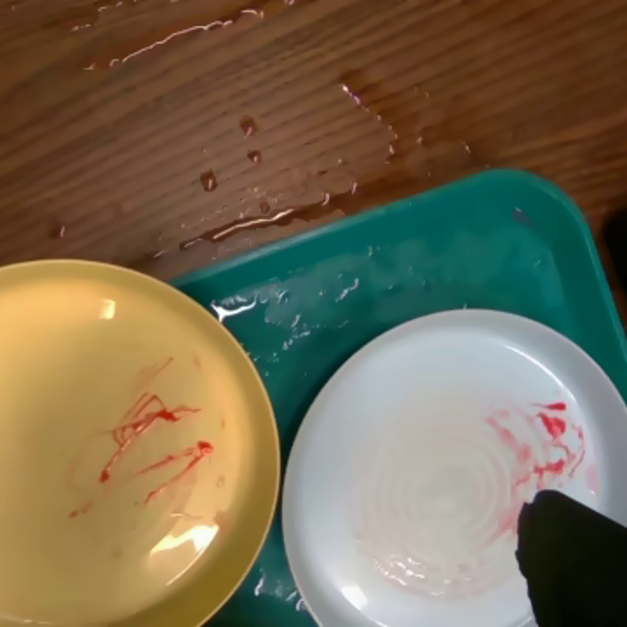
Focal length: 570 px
**If the hand keeps moving straight where it points, how far until the fingertips are level with the white plate at (x=465, y=469)? Report lengths in centimeters. Round it.**
16 centimeters

**Left or right: where is the white plate at (x=465, y=469) relative to the jaws?**
right

